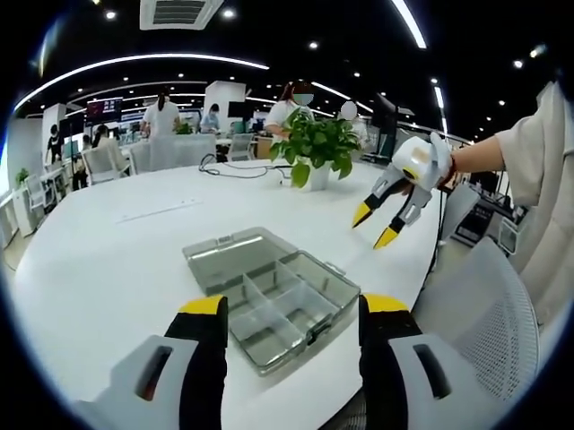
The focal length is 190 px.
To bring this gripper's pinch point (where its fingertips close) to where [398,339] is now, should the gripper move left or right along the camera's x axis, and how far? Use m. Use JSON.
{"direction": "right", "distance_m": 0.041}

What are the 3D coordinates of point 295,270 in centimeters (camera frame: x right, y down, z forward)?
(0.6, 9.0, 29.4)

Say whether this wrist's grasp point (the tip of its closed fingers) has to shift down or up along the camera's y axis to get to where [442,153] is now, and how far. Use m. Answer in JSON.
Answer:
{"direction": "up", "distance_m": 0.136}

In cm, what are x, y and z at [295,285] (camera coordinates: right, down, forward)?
(0.5, 9.3, 23.6)

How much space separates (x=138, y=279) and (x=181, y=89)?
670.7 cm

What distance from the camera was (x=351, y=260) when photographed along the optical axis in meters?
0.356

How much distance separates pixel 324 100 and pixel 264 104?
192.8 centimetres

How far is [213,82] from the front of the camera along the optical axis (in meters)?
4.314

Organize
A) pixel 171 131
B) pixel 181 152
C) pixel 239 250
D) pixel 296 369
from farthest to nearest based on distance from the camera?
pixel 171 131, pixel 181 152, pixel 239 250, pixel 296 369

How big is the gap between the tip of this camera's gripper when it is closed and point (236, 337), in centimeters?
8.8

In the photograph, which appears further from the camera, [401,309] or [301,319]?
[301,319]

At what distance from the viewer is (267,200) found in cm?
60.3

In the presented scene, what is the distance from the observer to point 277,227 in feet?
1.458

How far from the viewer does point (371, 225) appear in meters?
0.516

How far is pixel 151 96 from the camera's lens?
375.3 centimetres

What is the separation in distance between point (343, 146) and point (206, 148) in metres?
0.884

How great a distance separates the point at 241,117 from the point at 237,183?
3637mm

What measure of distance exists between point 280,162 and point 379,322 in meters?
1.248

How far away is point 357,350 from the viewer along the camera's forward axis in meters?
0.178

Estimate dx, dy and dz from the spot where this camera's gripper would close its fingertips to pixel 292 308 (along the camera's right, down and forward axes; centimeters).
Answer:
(-0.2, 6.9, 11.7)

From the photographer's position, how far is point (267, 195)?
644 millimetres

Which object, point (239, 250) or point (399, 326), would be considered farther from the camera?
point (239, 250)

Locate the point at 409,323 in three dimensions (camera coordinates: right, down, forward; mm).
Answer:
(56, 52, 66)

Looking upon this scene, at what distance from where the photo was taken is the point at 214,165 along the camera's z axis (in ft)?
3.407

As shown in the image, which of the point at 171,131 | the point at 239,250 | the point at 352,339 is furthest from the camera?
the point at 171,131

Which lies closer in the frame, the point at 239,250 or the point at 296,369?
the point at 296,369

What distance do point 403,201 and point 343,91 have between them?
5426 mm
